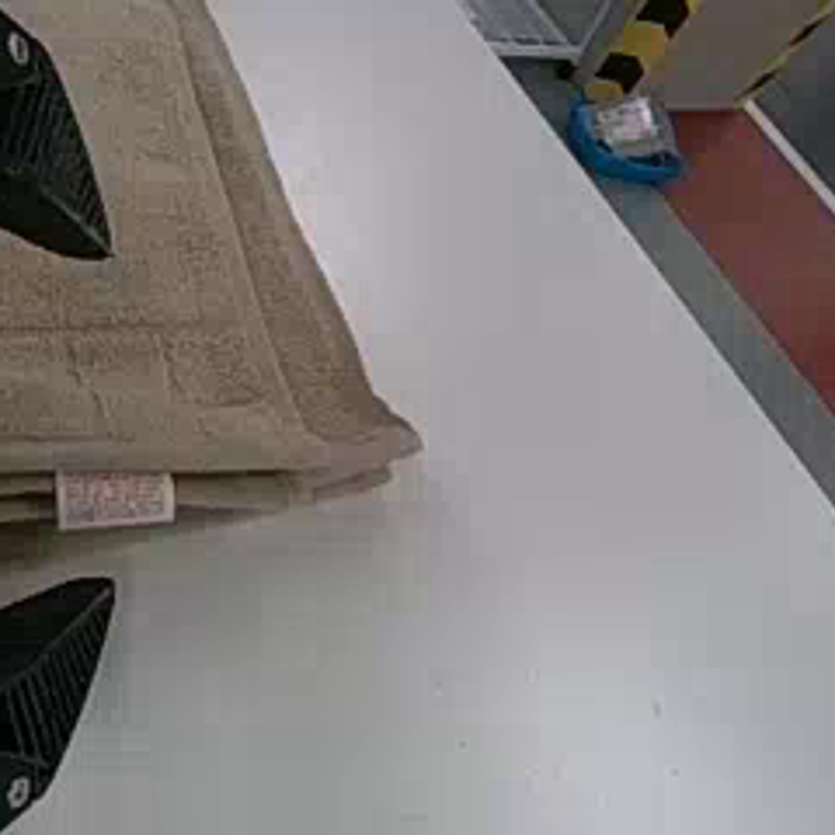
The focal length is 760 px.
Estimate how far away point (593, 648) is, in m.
0.259
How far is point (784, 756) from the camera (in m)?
0.266
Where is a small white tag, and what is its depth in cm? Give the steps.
Position in the image: (106, 499)
Endpoints: (57, 502), (172, 502)
Apparent size = 172 - 57 = 115 px
Physical size ≈ 2.8 cm
Distance = focal length · physical size / apparent size = 760 · 2.8 / 115 = 18.5 cm
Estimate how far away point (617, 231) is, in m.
0.400
